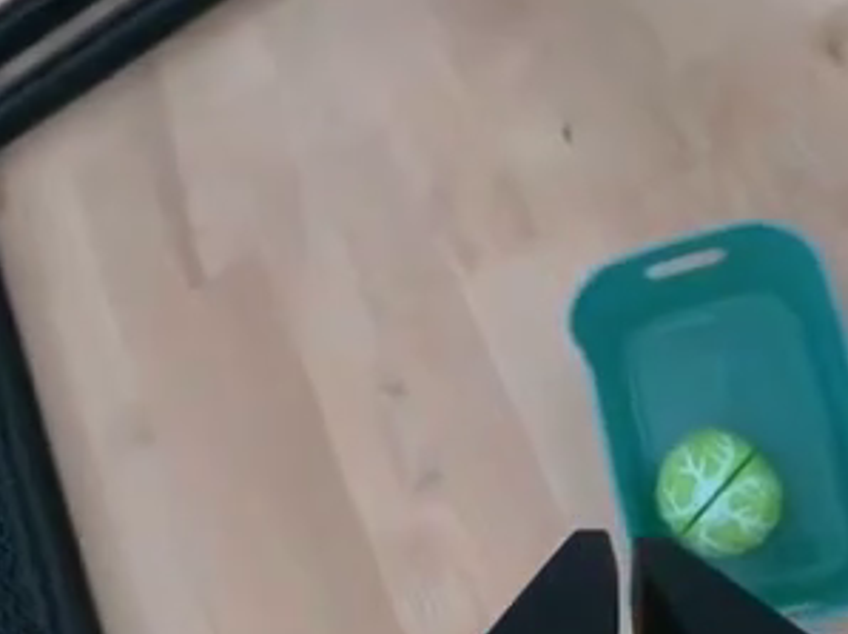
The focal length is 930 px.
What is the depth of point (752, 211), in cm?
42.0
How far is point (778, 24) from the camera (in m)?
0.431
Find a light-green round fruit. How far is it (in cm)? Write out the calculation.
Pixel: (721, 484)
Edges: (672, 450), (763, 541)
Size in pixels = √((763 − 672)² + (541 − 450)²) = 129 px
Real size ≈ 5.0 cm
Depth = focal length × real size ÷ size in pixels = 930 × 5.0 ÷ 129 = 36.0 cm
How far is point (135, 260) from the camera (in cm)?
51.3
